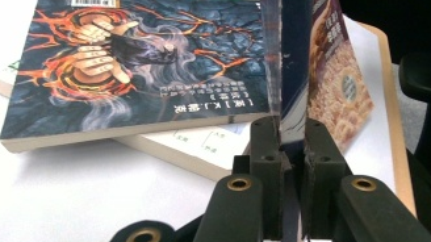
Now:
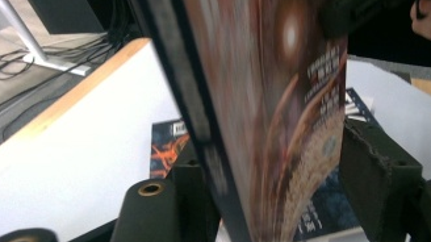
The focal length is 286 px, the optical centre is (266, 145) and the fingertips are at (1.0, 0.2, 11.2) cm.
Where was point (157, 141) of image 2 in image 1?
[44, 7]
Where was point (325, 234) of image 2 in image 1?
[256, 112]
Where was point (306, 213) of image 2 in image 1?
[235, 92]
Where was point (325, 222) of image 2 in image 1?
[256, 102]
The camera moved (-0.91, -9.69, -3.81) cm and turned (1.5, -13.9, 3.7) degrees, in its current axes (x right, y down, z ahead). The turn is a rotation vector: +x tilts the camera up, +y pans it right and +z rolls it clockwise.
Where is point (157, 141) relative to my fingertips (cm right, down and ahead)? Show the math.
In image 1: (44, 7)
Lens distortion: small
With the camera's turn undone = (44, 7) rotated by (-1.5, 13.9, -3.7) degrees = (134, 45)
Shift in y = 45 - 141 = -96 px
Pixels from centre = 45 - 145 = -100 px
Depth = (focal length · move down - pixels from centre · move ahead) / shift = (286 · (-9.69) - (-100) · (-3.81)) / (-96) = (-2771.34 - 381) / (-96) = -3152.34 / (-96) = 32.8 cm
Right of the camera = (x - centre x) · depth / focal length = (157 - 266) · 32.8 / 286 = -12.5 cm
Down from the camera = (y - centre y) · depth / focal length = (141 - 145) · 32.8 / 286 = -0.5 cm
Offset = (right, down, depth) - fingertips = (-12.5, -0.5, 32.8) - (1.0, 0.2, 11.2) = (-13.5, -0.7, 21.6) cm
Between the fingers? no
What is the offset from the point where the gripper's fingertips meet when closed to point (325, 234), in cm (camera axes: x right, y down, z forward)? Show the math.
In image 1: (256, 112)
Lens distortion: small
With the camera's turn undone = (256, 112) rotated by (-1.5, 13.9, -3.7) degrees = (324, 117)
Shift in y = 117 - 234 = -117 px
Pixels from centre = 117 - 145 = -28 px
Depth = (focal length · move down - pixels from centre · move ahead) / shift = (286 · (-9.69) - (-28) · (-3.81)) / (-117) = (-2771.34 - 106.68) / (-117) = -2878.02 / (-117) = 24.6 cm
Right of the camera = (x - centre x) · depth / focal length = (325 - 266) · 24.6 / 286 = 5.1 cm
Down from the camera = (y - centre y) · depth / focal length = (234 - 145) · 24.6 / 286 = 7.7 cm
Offset = (right, down, depth) - fingertips = (5.1, 7.7, 24.6) - (1.0, 0.2, 11.2) = (4.1, 7.5, 13.4) cm
Between the fingers? no
